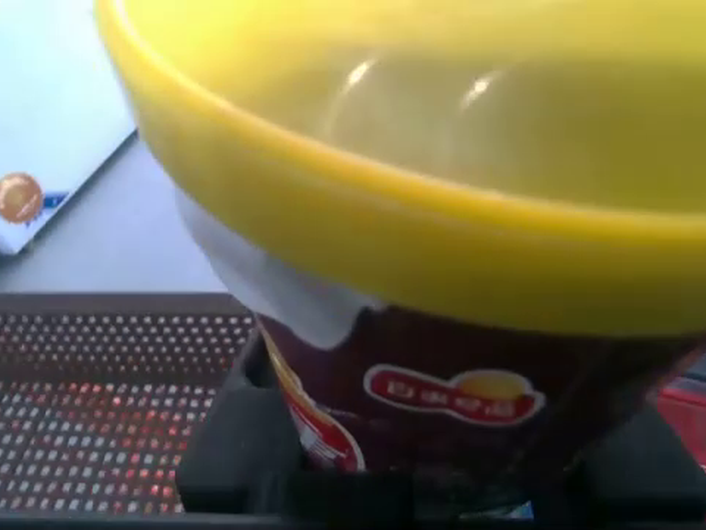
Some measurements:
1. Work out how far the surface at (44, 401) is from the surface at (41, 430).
2.4 centimetres.
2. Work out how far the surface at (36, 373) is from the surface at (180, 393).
12.0 centimetres.
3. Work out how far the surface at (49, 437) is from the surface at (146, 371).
8.3 centimetres.
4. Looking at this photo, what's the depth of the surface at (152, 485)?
33.9 centimetres.
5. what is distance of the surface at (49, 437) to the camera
36.8 centimetres.
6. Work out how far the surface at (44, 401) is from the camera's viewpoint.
38.7 centimetres.
